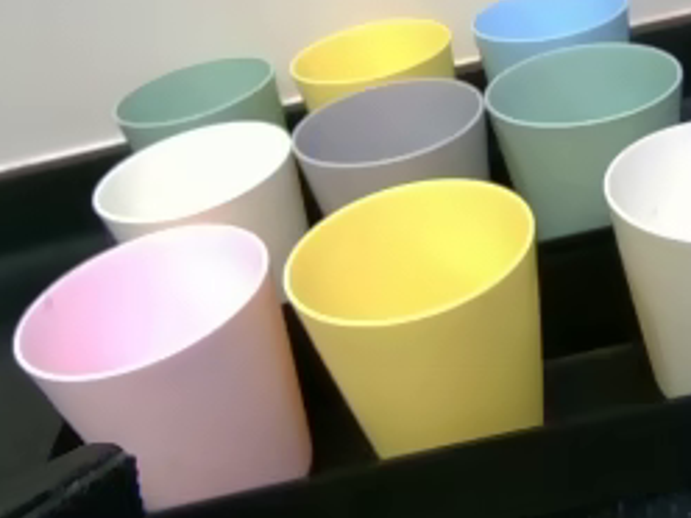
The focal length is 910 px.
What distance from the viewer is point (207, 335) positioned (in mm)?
263

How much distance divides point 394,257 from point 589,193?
8.3 cm

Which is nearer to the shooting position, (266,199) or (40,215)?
(266,199)

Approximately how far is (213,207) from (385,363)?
0.11 meters

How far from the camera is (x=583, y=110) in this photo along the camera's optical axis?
36.7 centimetres

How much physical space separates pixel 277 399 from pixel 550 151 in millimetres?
131

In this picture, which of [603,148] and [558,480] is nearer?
[558,480]

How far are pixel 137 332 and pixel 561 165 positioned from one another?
0.518ft

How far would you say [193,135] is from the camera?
1.264 ft

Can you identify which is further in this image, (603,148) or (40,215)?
(40,215)

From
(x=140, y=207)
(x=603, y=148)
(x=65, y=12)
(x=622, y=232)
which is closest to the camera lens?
(x=622, y=232)

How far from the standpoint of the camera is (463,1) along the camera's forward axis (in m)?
0.47

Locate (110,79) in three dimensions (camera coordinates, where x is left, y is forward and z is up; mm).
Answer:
(117, 496, 93)

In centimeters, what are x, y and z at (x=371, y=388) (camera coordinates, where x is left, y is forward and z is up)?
(-0.9, 26.4, -3.7)

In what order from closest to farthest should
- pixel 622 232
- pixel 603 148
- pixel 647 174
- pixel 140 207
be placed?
pixel 622 232
pixel 647 174
pixel 603 148
pixel 140 207

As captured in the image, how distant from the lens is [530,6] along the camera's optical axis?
0.43 m

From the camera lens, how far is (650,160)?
0.28 m

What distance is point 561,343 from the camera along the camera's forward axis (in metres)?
0.34

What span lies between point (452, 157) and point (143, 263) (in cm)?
11.3

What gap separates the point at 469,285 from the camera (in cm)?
30.1

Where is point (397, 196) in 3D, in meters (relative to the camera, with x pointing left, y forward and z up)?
(-0.018, 0.297, 0.021)

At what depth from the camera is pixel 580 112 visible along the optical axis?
368 millimetres

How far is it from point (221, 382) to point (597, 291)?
0.468 ft
